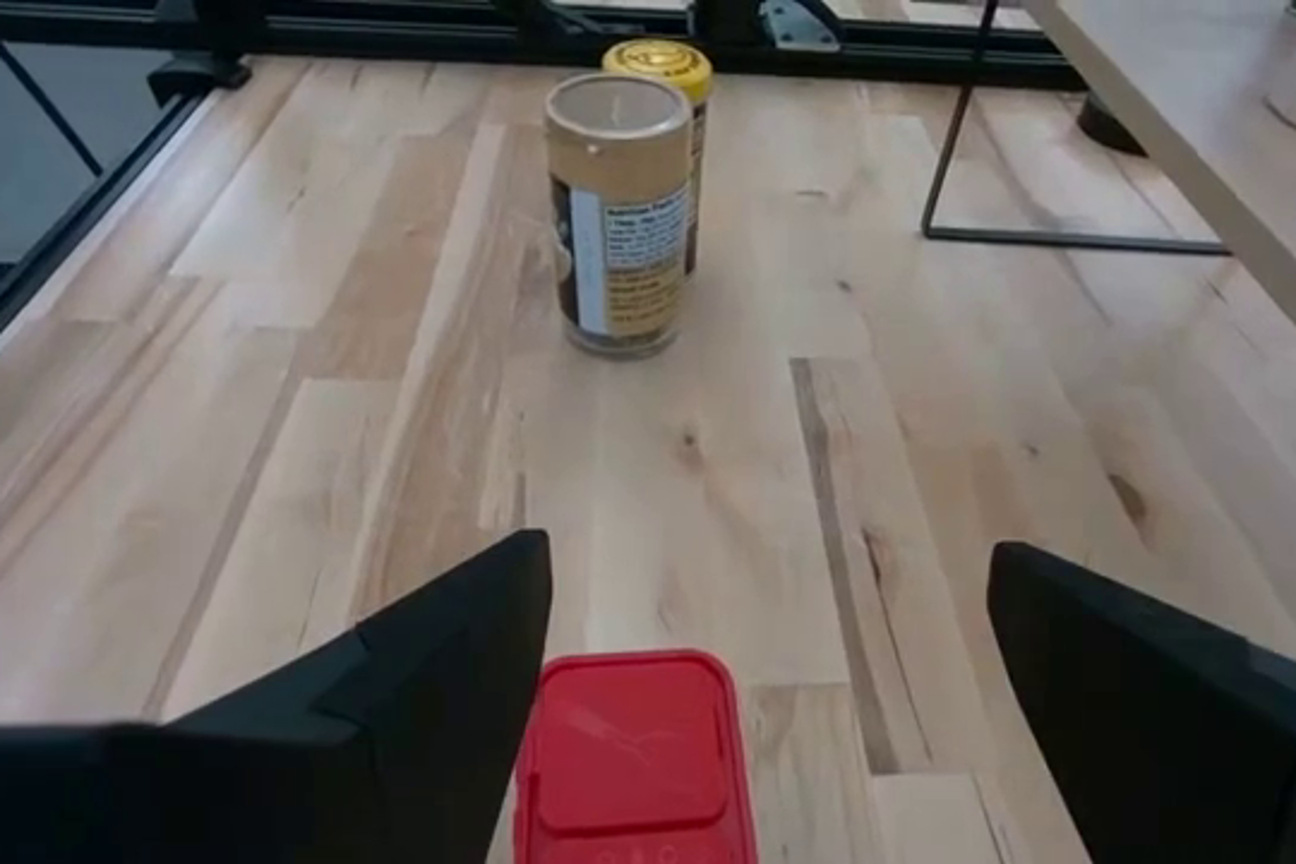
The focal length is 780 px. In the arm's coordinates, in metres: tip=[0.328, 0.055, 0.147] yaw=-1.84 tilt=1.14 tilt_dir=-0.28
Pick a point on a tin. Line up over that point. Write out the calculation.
Tin: pixel (630, 757)
Spot straight below the gripper: (738, 780)
Offset right in the image ≈ -0.023 m
Offset up in the image ≈ 0.004 m
Image right, in the arm's axes = (cos(yaw), sin(yaw)) = (cos(-1.84), sin(-1.84)) = (-0.266, -0.964)
Image up, in the arm's axes = (-sin(yaw), cos(yaw)) = (0.964, -0.266)
Move = offset right × image right + offset up × image up = -0.023 × (-0.266, -0.964) + 0.004 × (0.964, -0.266) = (0.010, 0.021) m
Goal = tip + move = (0.328, 0.055) + (0.010, 0.021) = (0.338, 0.076) m
Distance to move = √(0.010² + 0.021²) = 0.023 m
Lined up to begin with (within 0.02 m)? 0.023 ≥ 0.02, so no
